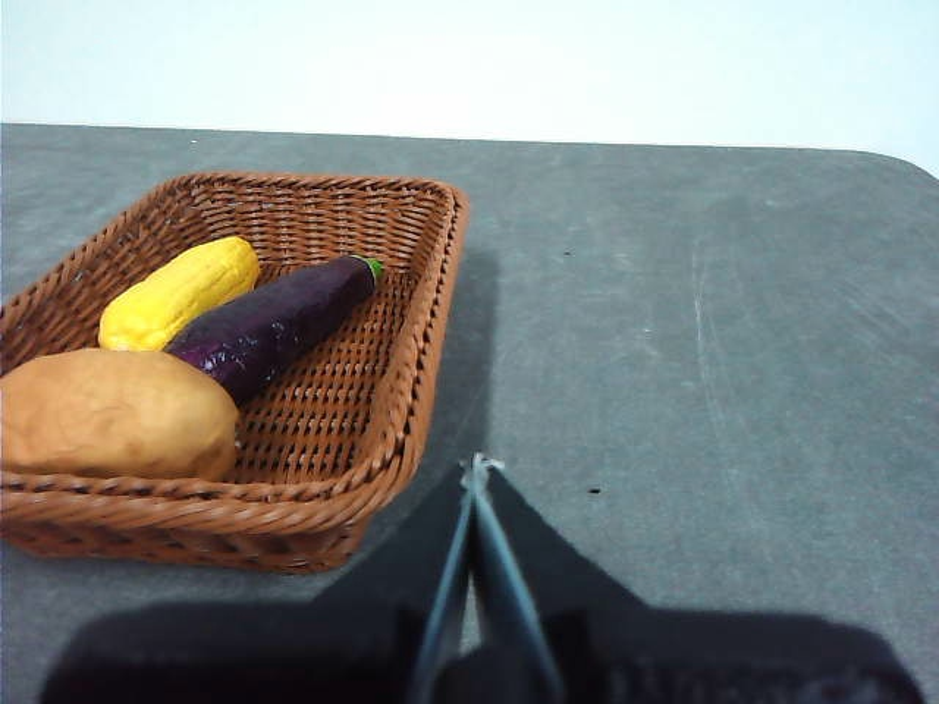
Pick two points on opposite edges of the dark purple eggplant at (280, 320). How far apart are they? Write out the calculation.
True size ≈ 4.1 cm
Edge pixels: (255, 289), (306, 353)
Size in pixels = √((306 - 255)² + (353 - 289)²) = 82 px
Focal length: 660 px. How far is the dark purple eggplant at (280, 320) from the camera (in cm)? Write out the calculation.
Depth = focal length · true size / size in pixels = 660 · 4.1 / 82 = 33.0 cm
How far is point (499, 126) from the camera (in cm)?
71.0
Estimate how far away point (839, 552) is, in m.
0.268
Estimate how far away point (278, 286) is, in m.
0.337
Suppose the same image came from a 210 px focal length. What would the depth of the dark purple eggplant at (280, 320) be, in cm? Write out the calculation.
Depth = focal length · true size / size in pixels = 210 · 4.1 / 82 = 10.5 cm
